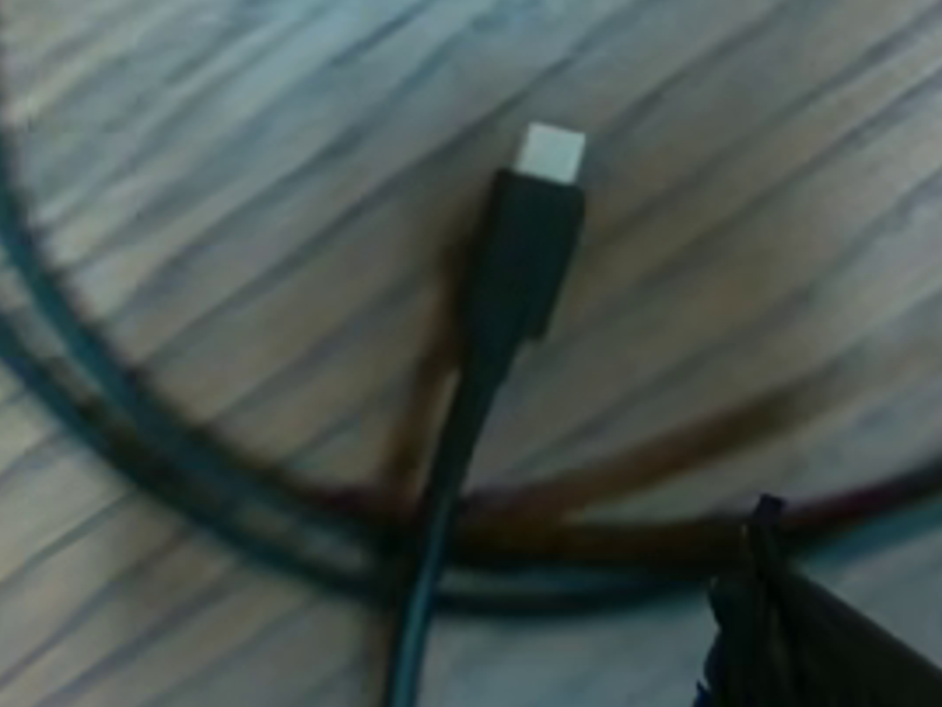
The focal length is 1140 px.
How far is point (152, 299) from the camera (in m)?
0.161
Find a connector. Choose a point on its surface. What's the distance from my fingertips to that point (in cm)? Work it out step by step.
Where the fingertips would meet: at (348, 615), depth ≈ 9.5 cm
Connector: at (537, 204), depth ≈ 14.7 cm
Forward = object depth − fingertip depth = 14.7 − 9.5 = 5.2 cm
Right of the fingertips ≈ 2.4 cm
Down from the fingertips ≈ -3.4 cm
Straight-line distance = √(forward² + right² + down²) = √(5.2² + 2.4² + (-3.4)²) = 6.7 cm
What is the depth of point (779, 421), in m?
0.151
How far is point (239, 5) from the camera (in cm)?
15.7
